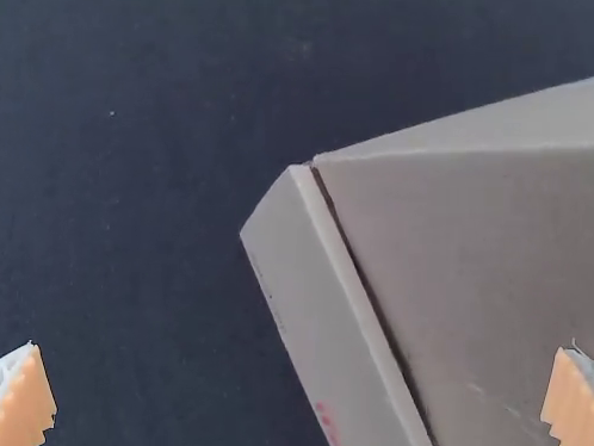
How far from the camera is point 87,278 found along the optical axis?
0.801ft

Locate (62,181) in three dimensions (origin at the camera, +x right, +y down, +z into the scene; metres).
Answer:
(-0.095, -0.017, 0.252)

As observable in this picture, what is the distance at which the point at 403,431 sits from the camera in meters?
0.17

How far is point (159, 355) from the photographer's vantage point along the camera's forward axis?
0.800 ft

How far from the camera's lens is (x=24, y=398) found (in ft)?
0.36

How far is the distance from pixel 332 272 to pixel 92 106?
0.14 m

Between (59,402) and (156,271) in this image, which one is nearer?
(59,402)

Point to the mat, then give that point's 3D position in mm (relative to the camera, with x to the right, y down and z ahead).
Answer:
(73,138), at (-93, -36, 257)

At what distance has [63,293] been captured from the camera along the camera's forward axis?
24.0 centimetres

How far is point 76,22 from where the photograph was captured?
27.2cm

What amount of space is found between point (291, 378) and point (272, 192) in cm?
8.6

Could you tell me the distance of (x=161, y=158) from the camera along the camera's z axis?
0.27m

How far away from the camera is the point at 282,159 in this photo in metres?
0.28

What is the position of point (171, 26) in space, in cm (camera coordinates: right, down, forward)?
(-5.7, -9.0, 28.3)

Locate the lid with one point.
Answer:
(489, 292)

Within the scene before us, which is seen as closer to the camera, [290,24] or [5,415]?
[5,415]

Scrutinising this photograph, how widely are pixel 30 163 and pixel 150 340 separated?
0.09 meters

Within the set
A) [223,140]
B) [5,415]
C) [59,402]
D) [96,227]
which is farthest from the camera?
[223,140]

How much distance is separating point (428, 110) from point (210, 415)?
17.1cm
